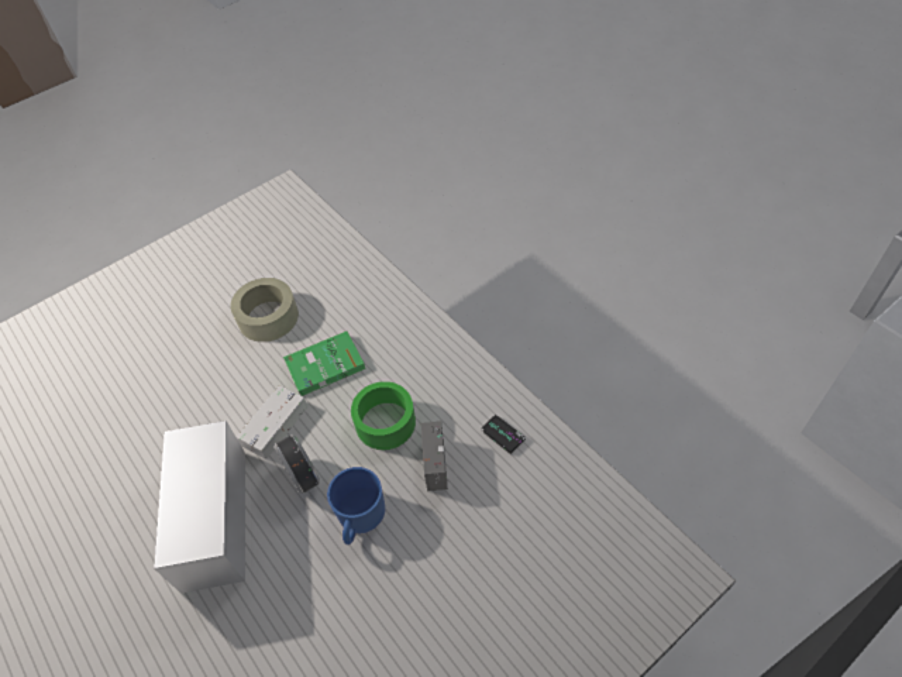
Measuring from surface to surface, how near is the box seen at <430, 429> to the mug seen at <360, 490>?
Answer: 0.063 meters
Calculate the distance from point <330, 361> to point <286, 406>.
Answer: 0.112 meters
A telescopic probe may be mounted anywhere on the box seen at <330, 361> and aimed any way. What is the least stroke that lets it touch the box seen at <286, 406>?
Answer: 0.010 meters
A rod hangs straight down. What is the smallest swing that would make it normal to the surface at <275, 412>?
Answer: 0 deg
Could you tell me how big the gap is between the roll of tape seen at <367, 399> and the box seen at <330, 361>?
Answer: 0.064 meters
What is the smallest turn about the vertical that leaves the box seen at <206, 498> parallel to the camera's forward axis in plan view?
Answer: 6 deg
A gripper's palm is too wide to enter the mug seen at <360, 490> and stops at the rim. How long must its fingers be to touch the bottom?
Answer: 0.061 meters
